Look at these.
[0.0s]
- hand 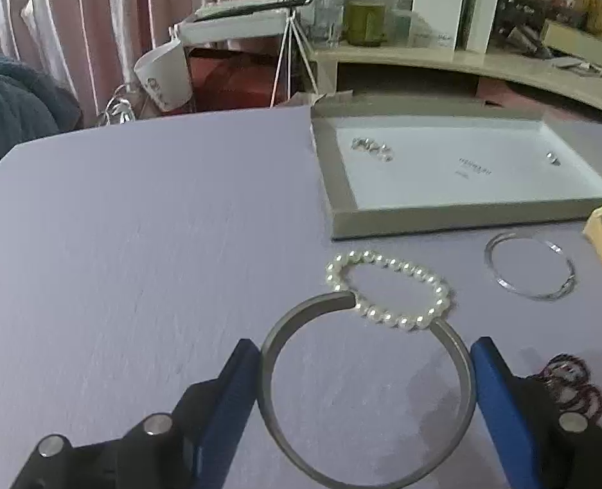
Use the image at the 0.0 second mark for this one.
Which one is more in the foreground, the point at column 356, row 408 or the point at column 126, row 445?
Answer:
The point at column 126, row 445.
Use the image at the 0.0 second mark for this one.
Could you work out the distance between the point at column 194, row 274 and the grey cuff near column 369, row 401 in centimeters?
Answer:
14.6 centimeters.
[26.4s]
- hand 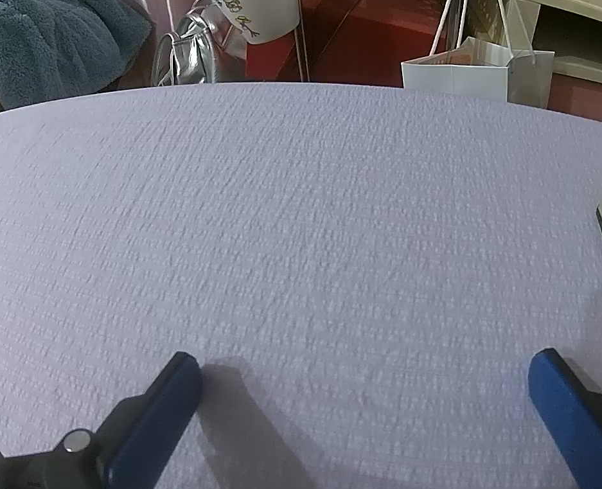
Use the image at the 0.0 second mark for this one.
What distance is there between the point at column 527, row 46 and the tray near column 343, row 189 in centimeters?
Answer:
85.5 centimeters.
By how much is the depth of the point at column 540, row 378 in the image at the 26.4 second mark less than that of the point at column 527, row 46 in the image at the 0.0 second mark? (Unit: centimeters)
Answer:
71.1 centimeters.
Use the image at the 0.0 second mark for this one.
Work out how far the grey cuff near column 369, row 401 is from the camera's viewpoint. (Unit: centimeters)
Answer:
19.1 centimeters.
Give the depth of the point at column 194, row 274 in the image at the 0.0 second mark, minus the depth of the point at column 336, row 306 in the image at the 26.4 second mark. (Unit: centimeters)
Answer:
14.0 centimeters.
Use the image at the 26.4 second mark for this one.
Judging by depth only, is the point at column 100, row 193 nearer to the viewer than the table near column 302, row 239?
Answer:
No.
